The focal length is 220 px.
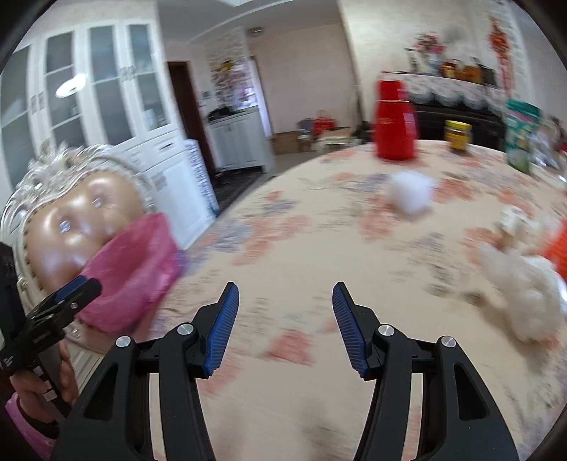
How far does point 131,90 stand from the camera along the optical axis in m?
1.07

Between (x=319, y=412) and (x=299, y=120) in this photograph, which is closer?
(x=319, y=412)

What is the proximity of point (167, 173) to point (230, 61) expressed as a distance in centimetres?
239.0

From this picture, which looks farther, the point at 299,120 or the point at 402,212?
the point at 299,120

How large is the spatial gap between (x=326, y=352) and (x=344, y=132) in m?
2.96

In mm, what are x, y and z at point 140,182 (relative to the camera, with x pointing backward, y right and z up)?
(-562, -454, 162)

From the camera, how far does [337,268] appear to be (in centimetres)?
25.7

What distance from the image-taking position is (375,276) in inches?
9.14

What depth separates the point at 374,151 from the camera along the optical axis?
0.64 meters

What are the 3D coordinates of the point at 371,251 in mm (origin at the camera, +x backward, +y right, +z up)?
(-268, 112, -22)

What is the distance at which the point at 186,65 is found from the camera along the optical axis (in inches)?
90.12

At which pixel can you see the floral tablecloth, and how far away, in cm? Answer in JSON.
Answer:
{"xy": [301, 227], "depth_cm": 35.0}

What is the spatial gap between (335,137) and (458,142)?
7.326 feet

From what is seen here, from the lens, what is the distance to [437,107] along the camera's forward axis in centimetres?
158.4

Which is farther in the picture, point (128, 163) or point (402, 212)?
point (128, 163)

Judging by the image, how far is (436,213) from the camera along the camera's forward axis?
0.30m

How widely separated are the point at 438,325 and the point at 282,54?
4467 millimetres

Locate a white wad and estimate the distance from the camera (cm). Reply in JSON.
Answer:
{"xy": [411, 195], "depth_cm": 30.0}

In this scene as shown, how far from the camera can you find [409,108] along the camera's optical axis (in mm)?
469
